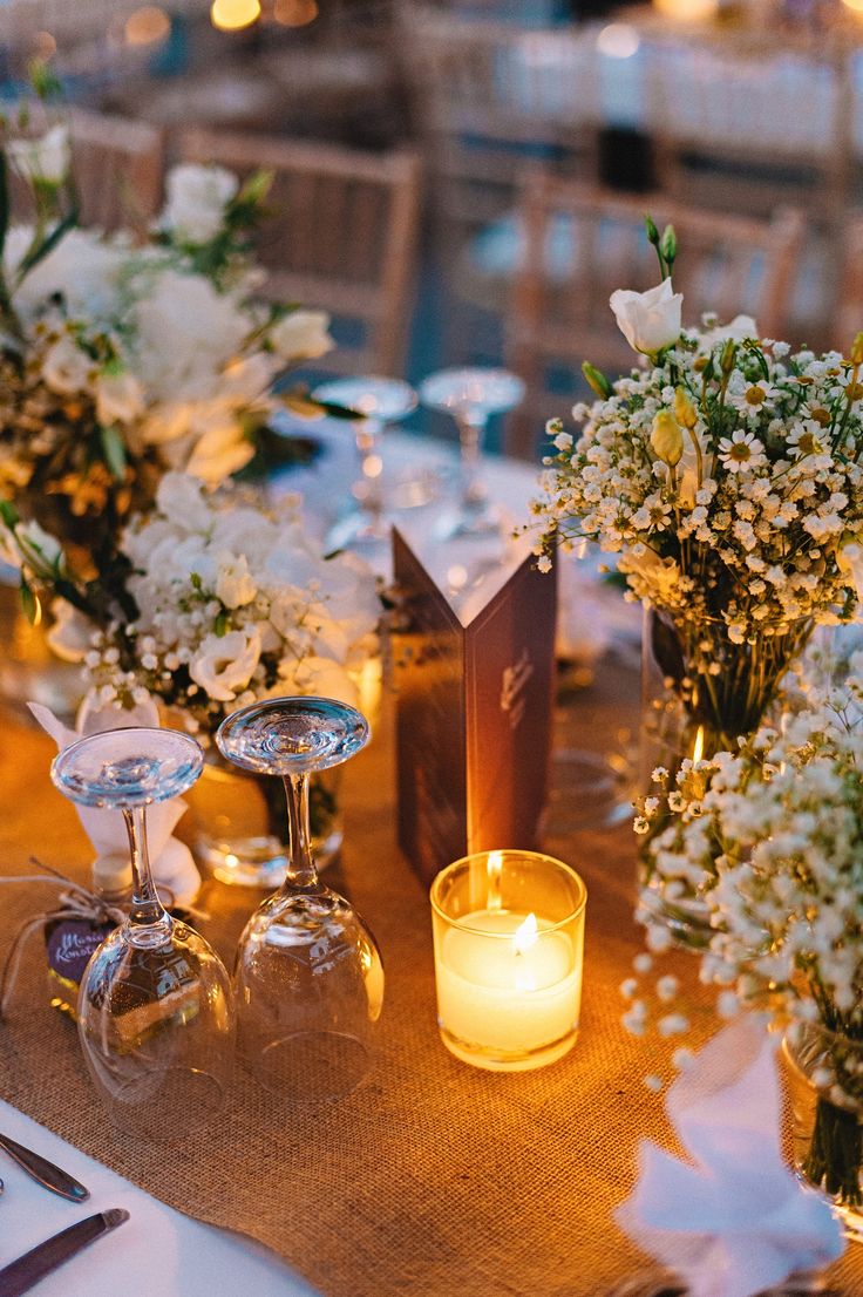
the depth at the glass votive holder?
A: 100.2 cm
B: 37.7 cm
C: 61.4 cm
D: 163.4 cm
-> A: 100.2 cm
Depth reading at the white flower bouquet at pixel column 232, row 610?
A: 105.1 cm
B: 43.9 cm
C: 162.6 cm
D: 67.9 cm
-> A: 105.1 cm
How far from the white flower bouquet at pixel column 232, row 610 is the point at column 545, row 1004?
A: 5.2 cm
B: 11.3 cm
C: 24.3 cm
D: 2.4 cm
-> C: 24.3 cm
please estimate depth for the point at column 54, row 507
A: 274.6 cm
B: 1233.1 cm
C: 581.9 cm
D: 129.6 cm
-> D: 129.6 cm
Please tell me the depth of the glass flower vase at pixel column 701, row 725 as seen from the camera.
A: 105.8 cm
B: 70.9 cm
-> A: 105.8 cm
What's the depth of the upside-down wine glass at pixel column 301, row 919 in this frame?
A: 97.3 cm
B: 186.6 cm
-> A: 97.3 cm
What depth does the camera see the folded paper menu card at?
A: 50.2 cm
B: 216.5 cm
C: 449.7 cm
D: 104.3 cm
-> D: 104.3 cm
